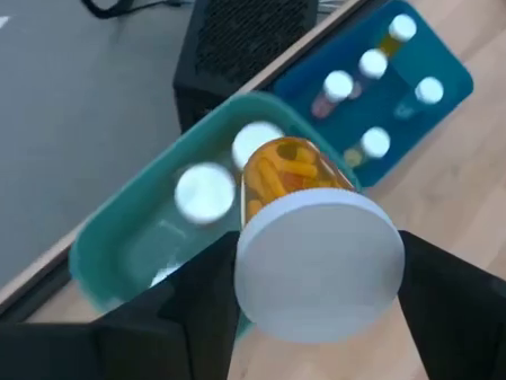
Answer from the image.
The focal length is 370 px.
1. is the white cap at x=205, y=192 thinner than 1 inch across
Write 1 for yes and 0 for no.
0
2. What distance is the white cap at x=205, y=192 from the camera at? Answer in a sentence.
The camera sees the white cap at x=205, y=192 at a depth of 11.2 inches.
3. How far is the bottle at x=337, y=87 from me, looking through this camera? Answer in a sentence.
In camera coordinates, the bottle at x=337, y=87 has a depth of 13.2 inches.
